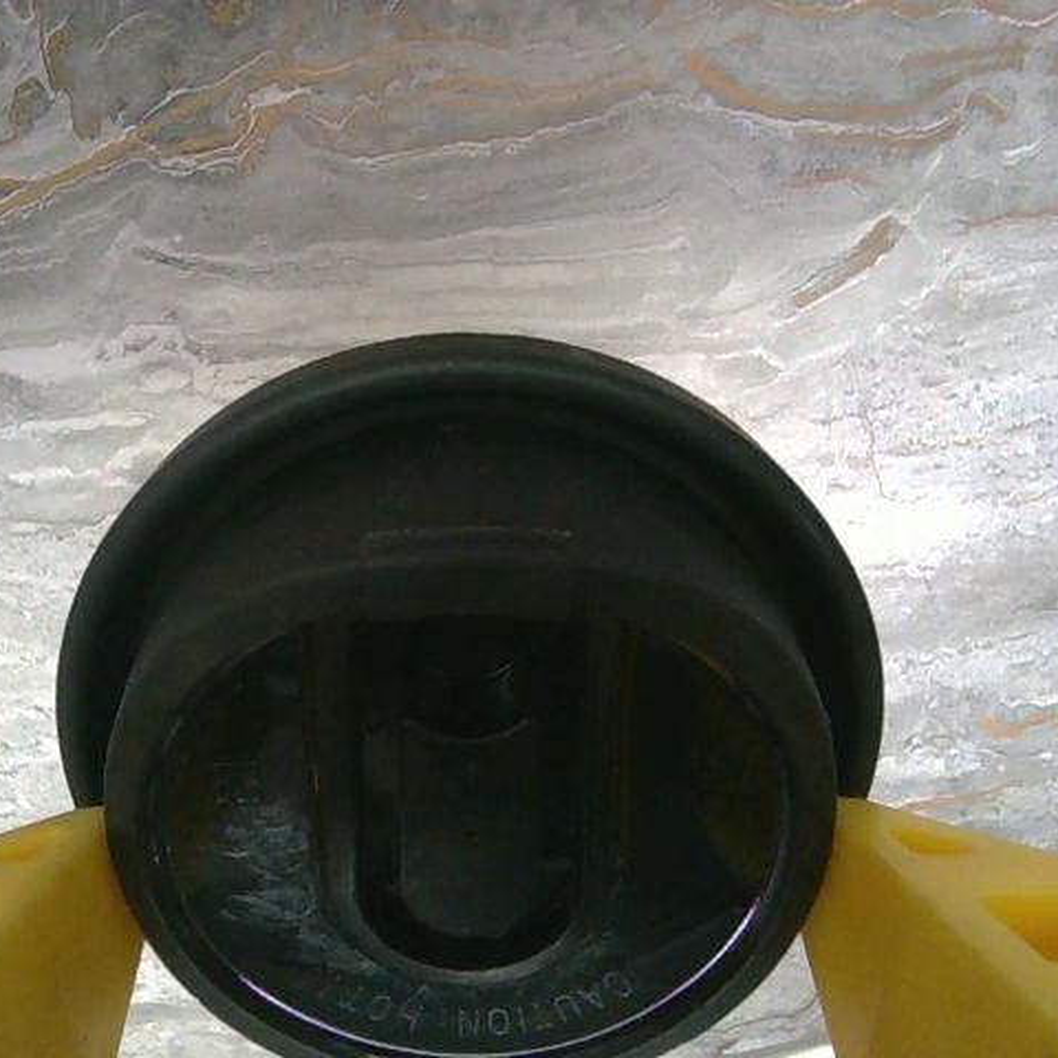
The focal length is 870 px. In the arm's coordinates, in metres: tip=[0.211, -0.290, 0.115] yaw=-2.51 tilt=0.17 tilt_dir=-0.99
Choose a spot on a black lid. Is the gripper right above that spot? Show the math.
Black lid: pixel (466, 706)
Going straight down, the gripper lands at: (466, 855)
Error right in the image ≈ 0.001 m
Error up in the image ≈ 0.023 m
Image right, in the arm's axes = (cos(yaw), sin(yaw)) = (cos(-2.51), sin(-2.51)) = (-0.807, -0.590)
Image up, in the arm's axes = (-sin(yaw), cos(yaw)) = (0.590, -0.807)
Move = error right × image right + error up × image up = 0.001 × (-0.807, -0.590) + 0.023 × (0.590, -0.807) = (0.013, -0.019) m
Goal = tip + move = (0.211, -0.290) + (0.013, -0.019) = (0.224, -0.309) m
Length of the move = √(0.013² + (-0.019)²) = 0.023 m
Lined up (within 0.02 m)? 0.023 ≥ 0.02, so no
